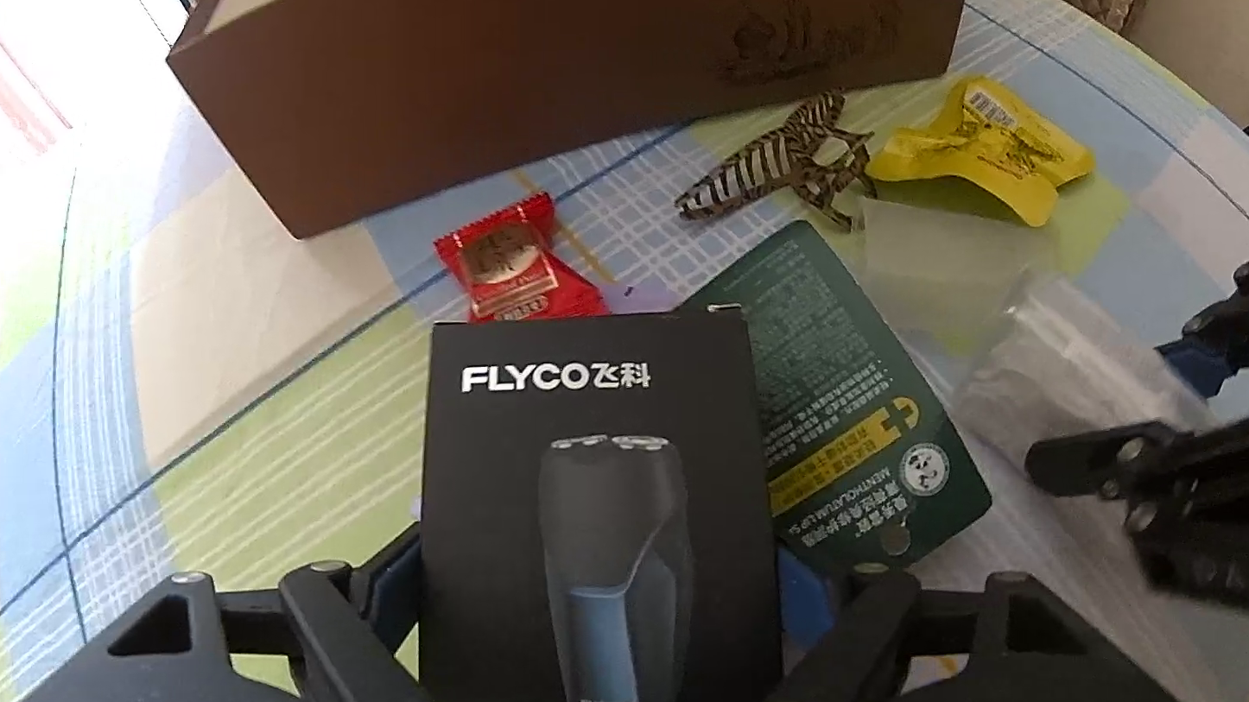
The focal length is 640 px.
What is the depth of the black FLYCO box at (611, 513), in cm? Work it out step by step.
Actual size ~ 7.5 cm
Edges: (421, 520), (768, 508)
Apparent size = sqrt((768 - 421)**2 + (520 - 508)**2) = 347 px
Distance from the camera = focal length * actual size / apparent size = 640 * 7.5 / 347 = 13.8 cm
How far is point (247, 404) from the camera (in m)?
0.250
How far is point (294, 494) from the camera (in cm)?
22.7
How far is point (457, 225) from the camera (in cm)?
27.3
